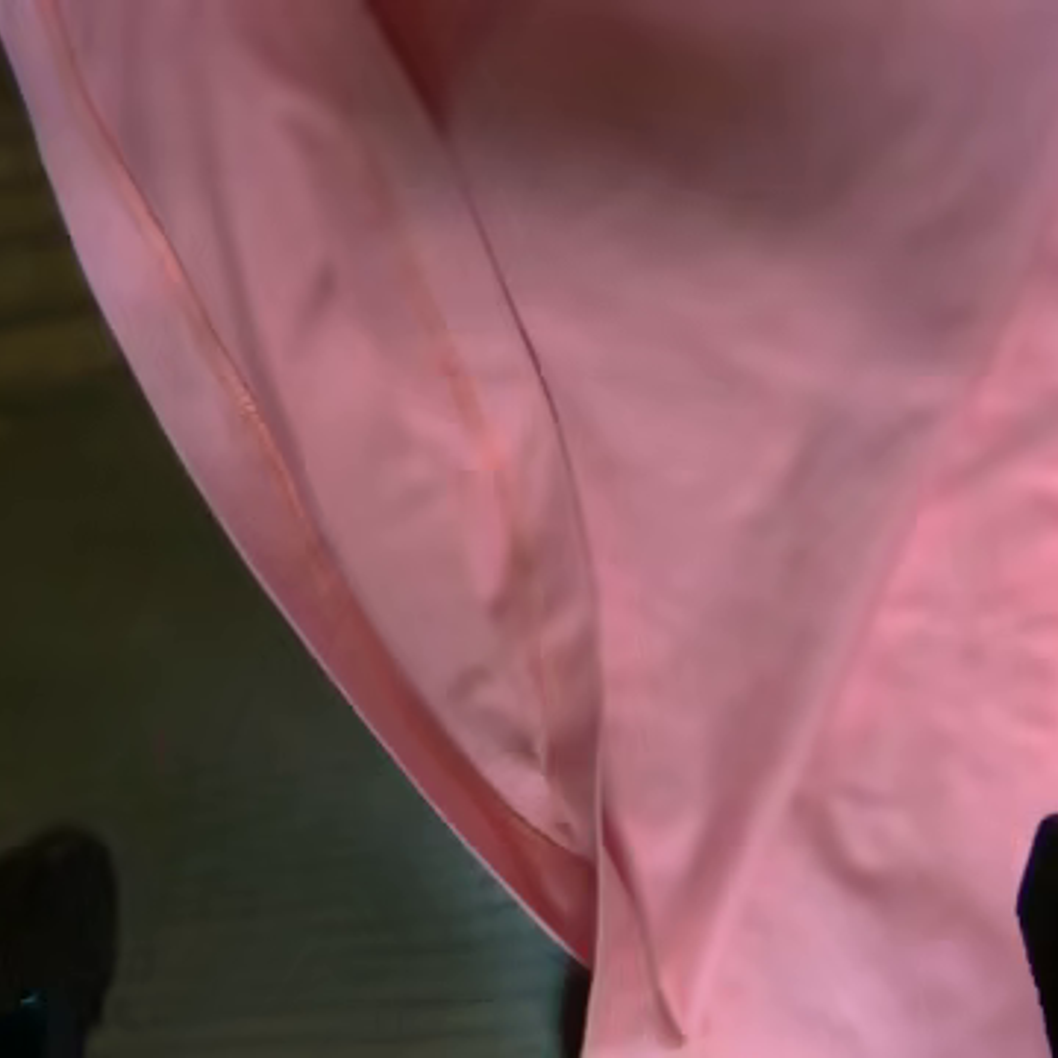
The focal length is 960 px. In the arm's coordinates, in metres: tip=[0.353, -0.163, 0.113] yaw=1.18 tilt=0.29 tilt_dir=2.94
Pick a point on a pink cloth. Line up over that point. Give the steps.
Pink cloth: pixel (812, 377)
Spot straight below the gripper: (576, 590)
Gap right in the image ≈ 0.050 m
Gap up in the image ≈ 0.047 m
Image right, in the arm's axes = (cos(yaw), sin(yaw)) = (cos(1.18), sin(1.18)) = (0.381, 0.925)
Image up, in the arm's axes = (-sin(yaw), cos(yaw)) = (-0.925, 0.381)
Move = gap right · image right + gap up · image up = 0.050 · (0.381, 0.925) + 0.047 · (-0.925, 0.381) = (-0.024, 0.064) m
Target = tip + move = (0.353, -0.163) + (-0.024, 0.064) = (0.329, -0.099) m
Distance to move = √((-0.024)² + 0.064²) = 0.068 m
Lined up to begin with (within 0.02 m)? 0.068 ≥ 0.02, so no
